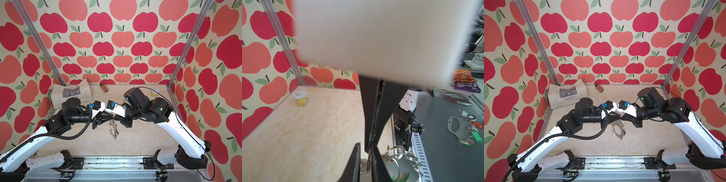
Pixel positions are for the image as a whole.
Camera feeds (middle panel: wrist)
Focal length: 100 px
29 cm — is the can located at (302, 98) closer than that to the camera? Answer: No.
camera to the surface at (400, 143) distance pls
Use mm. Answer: 466 mm.
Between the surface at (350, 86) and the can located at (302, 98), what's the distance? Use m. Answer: 0.350 m.
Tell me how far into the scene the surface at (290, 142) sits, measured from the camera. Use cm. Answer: 48.8 cm.
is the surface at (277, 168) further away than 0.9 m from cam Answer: No.
